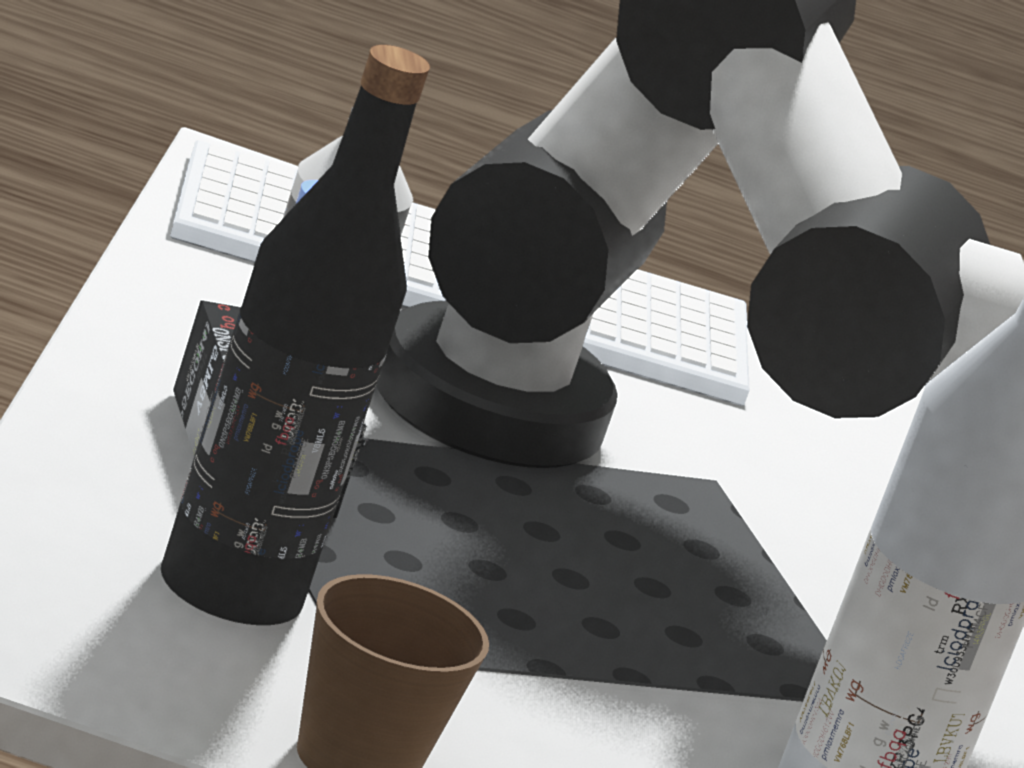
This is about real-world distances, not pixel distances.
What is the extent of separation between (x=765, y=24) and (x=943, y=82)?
11.562 ft

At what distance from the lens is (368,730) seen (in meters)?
2.102

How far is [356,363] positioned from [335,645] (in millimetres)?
163

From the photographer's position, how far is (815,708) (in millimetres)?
2211

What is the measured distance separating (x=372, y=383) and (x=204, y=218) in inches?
17.86

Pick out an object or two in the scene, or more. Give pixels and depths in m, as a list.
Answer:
- bottle (300, 371): 2.178 m

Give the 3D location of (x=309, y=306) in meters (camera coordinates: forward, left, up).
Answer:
(2.164, 0.099, 0.038)

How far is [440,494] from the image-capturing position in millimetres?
2432

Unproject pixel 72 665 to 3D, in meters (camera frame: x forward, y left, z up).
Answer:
(2.150, 0.213, -0.136)

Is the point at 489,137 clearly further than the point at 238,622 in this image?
Yes

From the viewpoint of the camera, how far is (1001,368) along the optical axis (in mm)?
2126

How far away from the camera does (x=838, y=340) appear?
2.292 m

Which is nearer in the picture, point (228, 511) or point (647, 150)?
point (228, 511)

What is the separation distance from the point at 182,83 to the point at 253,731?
295.6 cm

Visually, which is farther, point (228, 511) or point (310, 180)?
point (310, 180)

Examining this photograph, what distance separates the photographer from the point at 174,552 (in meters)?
2.245

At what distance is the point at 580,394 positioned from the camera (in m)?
2.519

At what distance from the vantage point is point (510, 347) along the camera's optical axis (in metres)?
2.486
